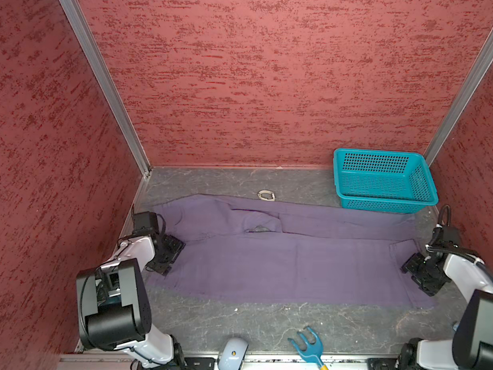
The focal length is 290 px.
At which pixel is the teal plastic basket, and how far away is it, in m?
(391, 181), 1.202 m
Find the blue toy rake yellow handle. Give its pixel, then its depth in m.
(314, 352), 0.772 m
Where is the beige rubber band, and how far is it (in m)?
(266, 196), 1.147 m
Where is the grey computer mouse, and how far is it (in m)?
(232, 353), 0.698 m
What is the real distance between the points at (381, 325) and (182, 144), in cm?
96.3
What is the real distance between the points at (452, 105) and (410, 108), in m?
0.14
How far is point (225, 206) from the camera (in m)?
1.08
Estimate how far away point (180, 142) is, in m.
1.17
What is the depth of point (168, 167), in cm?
126.0
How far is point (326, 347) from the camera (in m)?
0.80
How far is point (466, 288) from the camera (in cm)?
54.5
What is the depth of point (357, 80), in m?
0.96
